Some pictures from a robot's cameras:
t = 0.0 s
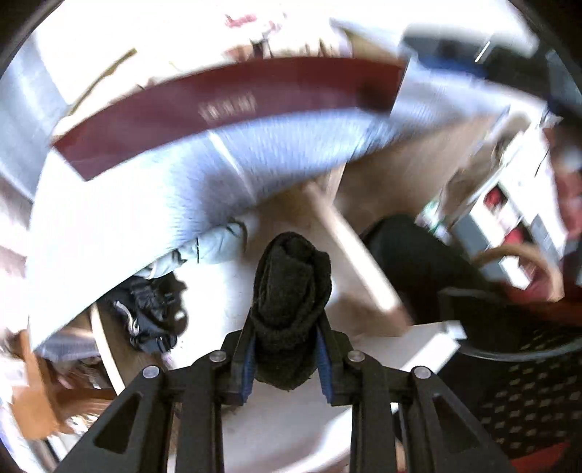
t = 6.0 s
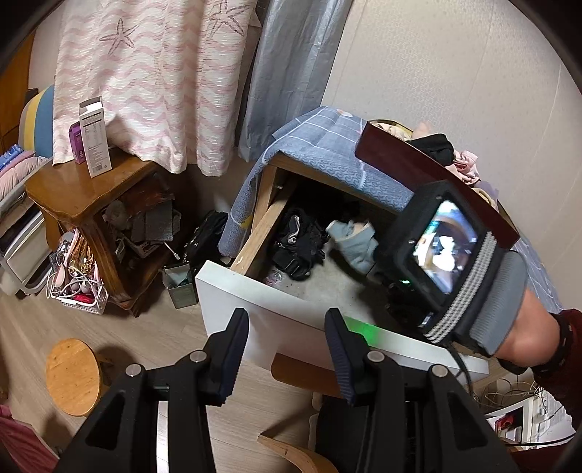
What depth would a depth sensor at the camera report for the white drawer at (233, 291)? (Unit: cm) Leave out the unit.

12.9

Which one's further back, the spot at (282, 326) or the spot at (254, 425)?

spot at (254, 425)

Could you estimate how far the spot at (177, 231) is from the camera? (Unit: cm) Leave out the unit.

83.6

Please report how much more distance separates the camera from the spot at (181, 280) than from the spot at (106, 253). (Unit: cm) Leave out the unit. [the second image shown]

26.7

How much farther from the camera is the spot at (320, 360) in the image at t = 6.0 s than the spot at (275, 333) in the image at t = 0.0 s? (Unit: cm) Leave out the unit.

6.7

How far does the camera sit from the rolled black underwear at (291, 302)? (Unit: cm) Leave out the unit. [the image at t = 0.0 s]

10.2

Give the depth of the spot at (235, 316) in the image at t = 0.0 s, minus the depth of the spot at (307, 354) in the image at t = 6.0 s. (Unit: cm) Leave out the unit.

11.8

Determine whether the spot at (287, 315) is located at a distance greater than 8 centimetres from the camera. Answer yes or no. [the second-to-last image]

Yes.

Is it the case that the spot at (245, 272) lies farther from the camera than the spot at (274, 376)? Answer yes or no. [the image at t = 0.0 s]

Yes.

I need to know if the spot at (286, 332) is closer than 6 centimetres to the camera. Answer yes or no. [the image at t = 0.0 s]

No.

